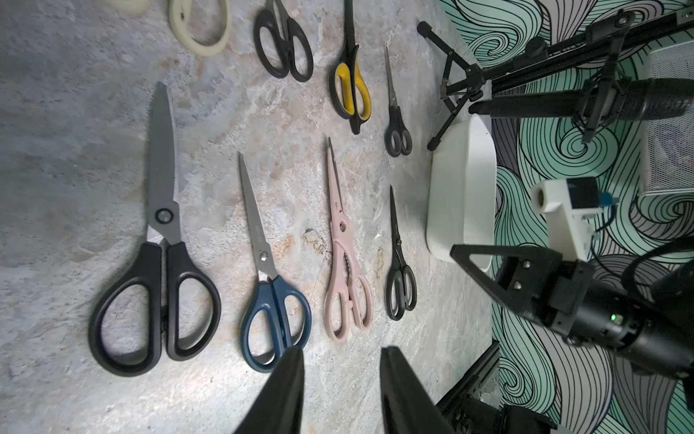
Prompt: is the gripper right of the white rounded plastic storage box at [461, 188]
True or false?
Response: false

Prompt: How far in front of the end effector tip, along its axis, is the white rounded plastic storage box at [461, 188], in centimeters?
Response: 29.0 cm

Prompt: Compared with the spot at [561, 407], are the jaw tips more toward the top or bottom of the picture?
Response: top

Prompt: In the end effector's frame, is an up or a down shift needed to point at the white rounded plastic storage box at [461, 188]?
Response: down

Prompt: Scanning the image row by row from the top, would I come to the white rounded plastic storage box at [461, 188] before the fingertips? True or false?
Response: true

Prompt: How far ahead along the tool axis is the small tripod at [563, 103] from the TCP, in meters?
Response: 0.307 m

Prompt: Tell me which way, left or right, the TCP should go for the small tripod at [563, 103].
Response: right

